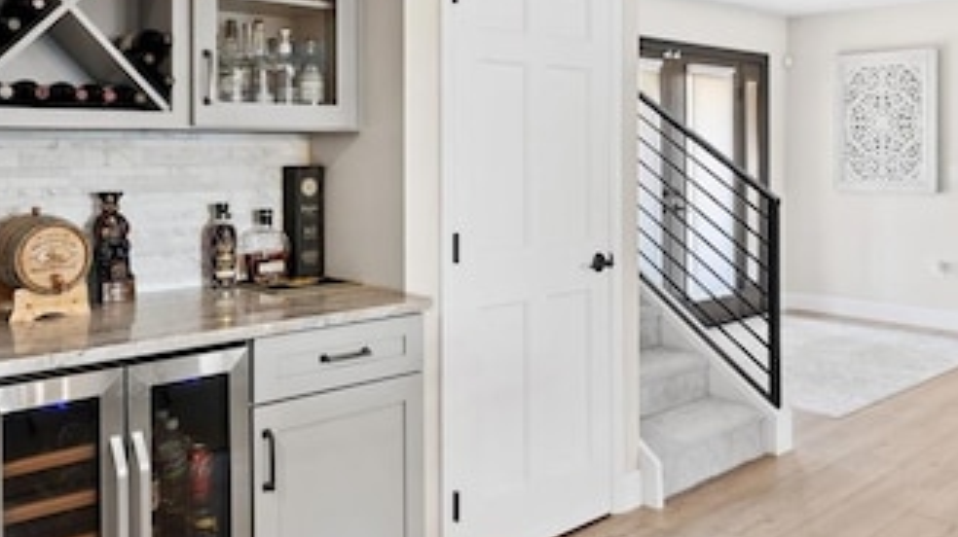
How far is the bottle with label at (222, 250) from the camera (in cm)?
276.0
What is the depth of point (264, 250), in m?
2.838
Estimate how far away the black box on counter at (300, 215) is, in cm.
293.8
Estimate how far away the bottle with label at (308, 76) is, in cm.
276.6
